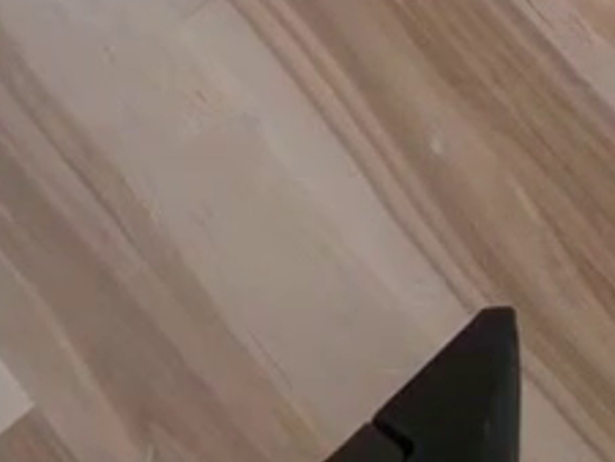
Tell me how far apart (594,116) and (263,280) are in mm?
98

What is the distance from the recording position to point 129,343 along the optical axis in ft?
0.82

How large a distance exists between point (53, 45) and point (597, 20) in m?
0.15

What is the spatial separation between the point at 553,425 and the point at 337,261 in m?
0.07

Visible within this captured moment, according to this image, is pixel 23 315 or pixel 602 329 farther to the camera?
pixel 23 315

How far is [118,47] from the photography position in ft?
0.85

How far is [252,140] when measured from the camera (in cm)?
24.8

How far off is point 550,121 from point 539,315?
2.04 inches

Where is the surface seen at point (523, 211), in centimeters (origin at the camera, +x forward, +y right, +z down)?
(23.0, 5.7, -0.5)

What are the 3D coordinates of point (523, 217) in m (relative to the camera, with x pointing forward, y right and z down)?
(0.229, 0.057, -0.003)

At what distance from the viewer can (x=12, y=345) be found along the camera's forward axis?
25.6 cm

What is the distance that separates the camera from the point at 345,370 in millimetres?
236

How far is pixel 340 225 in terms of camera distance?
240 mm

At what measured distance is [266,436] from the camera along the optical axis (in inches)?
9.38

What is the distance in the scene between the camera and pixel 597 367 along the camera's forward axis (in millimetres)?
221

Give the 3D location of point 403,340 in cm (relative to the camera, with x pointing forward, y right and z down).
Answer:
(23.3, 2.6, 2.8)

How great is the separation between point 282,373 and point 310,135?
6.3 cm

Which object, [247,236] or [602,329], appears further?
[247,236]

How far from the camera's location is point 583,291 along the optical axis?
0.734 ft

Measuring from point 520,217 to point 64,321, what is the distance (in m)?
0.12

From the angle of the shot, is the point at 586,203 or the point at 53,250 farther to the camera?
the point at 53,250
